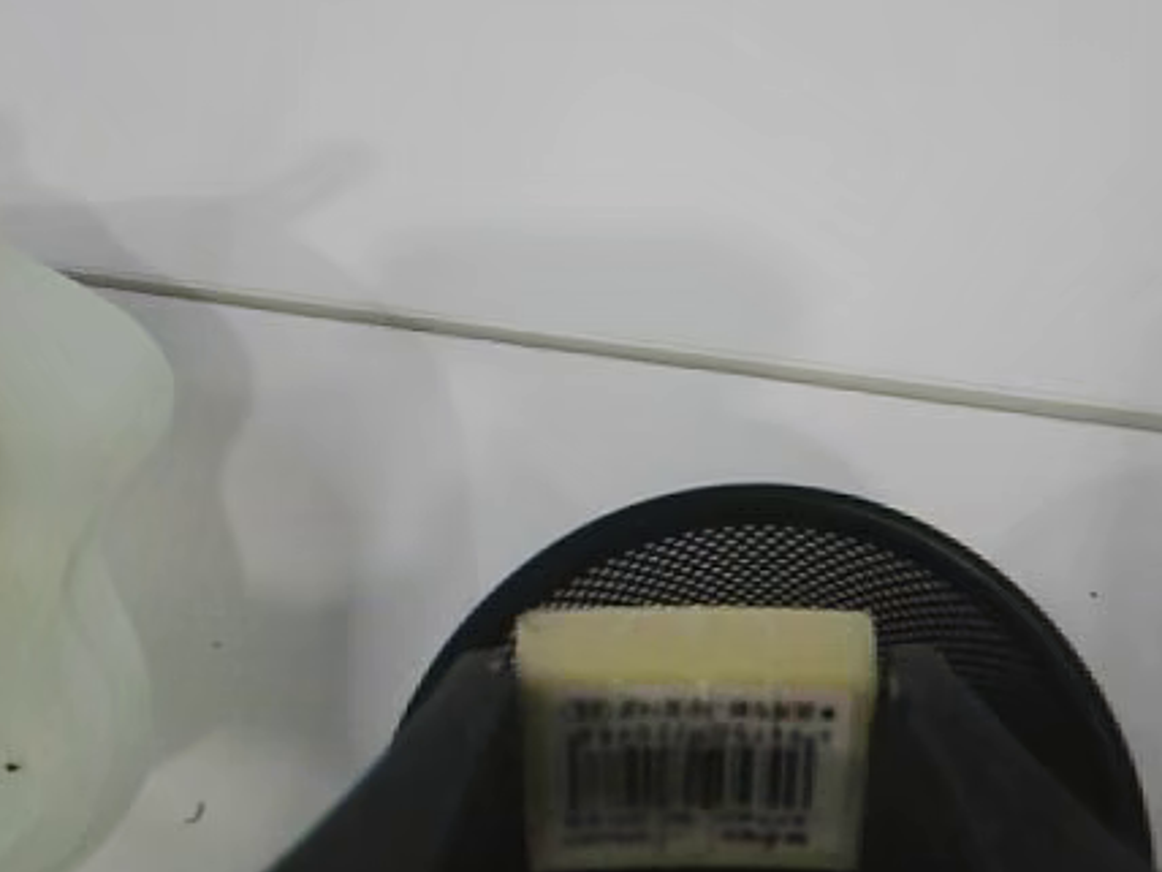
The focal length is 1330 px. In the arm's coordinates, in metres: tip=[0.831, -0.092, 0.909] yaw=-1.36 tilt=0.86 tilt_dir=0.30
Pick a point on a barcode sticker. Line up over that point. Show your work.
Barcode sticker: pixel (674, 775)
Where the gripper would land: (687, 688)
Offset right in the image ≈ -0.001 m
Offset up in the image ≈ -0.008 m
Image right, in the arm's axes = (cos(yaw), sin(yaw)) = (cos(-1.36), sin(-1.36)) = (0.209, -0.978)
Image up, in the arm's axes = (-sin(yaw), cos(yaw)) = (0.978, 0.209)
Move = offset right × image right + offset up × image up = -0.001 × (0.209, -0.978) + (-0.008) × (0.978, 0.209) = (-0.008, -0.001) m
Goal = tip + move = (0.831, -0.092) + (-0.008, -0.001) = (0.823, -0.093) m
Distance to move = √((-0.008)² + (-0.001)²) = 0.008 m
Already lined up (within 0.02 m)? 0.008 < 0.02, so yes
